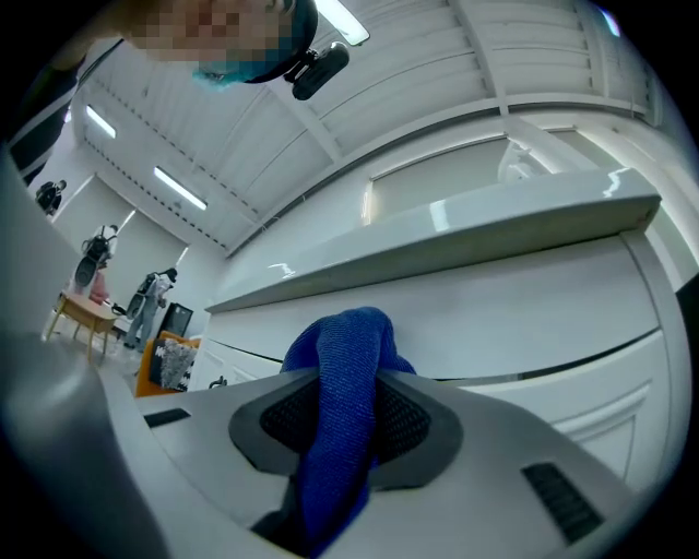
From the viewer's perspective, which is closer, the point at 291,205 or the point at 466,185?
the point at 466,185

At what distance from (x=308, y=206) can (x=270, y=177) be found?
2.970 ft

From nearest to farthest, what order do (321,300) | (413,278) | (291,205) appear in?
(413,278), (321,300), (291,205)

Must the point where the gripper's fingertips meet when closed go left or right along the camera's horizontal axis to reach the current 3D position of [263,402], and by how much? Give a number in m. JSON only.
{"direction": "left", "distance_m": 0.028}

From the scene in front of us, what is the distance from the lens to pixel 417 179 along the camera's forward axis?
50.38 inches

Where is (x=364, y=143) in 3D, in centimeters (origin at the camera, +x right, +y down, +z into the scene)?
(16.5, -167.2, 160.6)

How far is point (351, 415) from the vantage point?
7.5 centimetres

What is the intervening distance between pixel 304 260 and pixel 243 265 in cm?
294.1

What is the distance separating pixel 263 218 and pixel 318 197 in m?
1.284

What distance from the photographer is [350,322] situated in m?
0.103

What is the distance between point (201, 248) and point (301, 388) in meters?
4.936

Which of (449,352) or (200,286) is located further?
(200,286)

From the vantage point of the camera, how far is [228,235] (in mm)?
3335

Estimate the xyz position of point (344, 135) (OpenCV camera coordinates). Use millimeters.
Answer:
(-67, -1746, 1554)

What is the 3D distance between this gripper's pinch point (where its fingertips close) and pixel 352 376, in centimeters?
2.2

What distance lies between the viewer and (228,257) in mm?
3749

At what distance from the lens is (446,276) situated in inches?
5.41

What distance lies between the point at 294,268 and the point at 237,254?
4.018 m

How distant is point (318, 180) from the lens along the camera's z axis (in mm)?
1968

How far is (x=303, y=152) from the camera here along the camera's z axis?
5.818ft

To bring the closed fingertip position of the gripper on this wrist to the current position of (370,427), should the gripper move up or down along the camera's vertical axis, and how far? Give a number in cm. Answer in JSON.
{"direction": "down", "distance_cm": 2.9}

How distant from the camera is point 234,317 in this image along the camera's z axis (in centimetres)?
36.3

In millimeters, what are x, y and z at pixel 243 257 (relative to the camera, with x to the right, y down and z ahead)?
(-2083, -525, 2855)

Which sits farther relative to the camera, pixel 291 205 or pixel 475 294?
pixel 291 205

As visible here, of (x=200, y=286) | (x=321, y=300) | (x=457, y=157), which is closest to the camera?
(x=321, y=300)

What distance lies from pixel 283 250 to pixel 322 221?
1.864ft

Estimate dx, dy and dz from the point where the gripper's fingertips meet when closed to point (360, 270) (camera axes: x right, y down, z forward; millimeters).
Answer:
(18, -67, 57)
